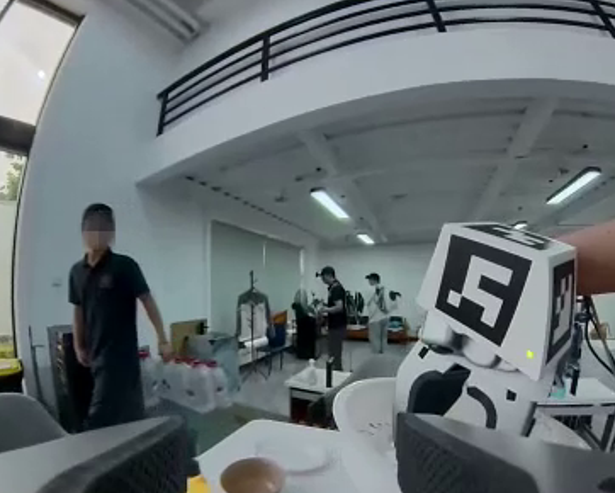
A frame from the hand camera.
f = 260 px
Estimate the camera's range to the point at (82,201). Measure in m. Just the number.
2.472
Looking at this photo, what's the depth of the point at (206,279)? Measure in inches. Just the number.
162.1
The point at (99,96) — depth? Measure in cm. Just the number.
267.7
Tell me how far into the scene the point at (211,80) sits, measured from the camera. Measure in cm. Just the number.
314.2
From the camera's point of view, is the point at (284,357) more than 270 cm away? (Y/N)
Y.
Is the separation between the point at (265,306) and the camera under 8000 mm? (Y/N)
Y.
